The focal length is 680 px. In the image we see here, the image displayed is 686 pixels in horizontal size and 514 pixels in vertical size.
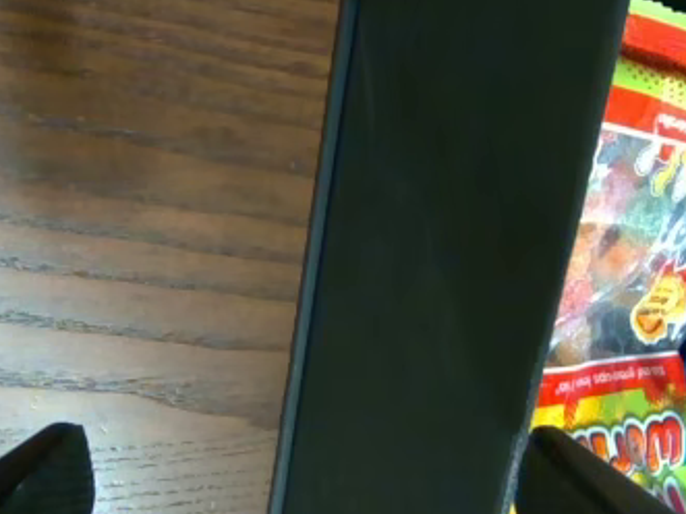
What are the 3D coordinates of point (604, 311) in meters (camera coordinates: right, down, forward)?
(0.076, 0.016, 0.203)

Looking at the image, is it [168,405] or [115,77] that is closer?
[115,77]

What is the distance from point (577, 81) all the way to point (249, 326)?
4.10 inches

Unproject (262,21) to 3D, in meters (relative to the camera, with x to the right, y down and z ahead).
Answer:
(-0.018, -0.053, 0.147)

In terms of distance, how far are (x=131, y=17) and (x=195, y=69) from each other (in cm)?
1.7

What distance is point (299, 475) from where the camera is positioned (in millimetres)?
180

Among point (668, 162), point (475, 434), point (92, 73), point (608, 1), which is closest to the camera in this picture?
point (608, 1)

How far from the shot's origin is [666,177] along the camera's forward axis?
7.14 inches

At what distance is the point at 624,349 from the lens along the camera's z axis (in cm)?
21.2

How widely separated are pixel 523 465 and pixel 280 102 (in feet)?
0.31

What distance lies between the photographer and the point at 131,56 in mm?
138

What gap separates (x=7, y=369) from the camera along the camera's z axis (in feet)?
0.49

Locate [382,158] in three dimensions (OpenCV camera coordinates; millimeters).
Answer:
(8, -21, 141)

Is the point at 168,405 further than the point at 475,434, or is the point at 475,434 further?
the point at 168,405

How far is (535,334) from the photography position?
10.2 centimetres

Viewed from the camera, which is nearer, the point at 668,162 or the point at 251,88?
the point at 251,88

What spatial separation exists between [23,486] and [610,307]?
0.567 ft

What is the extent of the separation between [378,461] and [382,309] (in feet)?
0.10

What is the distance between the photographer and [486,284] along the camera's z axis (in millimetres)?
111

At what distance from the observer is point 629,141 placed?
0.554 feet

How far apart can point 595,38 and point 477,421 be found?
0.204ft

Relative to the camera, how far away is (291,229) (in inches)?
6.57

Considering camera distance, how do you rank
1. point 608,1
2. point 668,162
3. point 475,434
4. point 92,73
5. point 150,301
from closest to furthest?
point 608,1 → point 475,434 → point 92,73 → point 150,301 → point 668,162
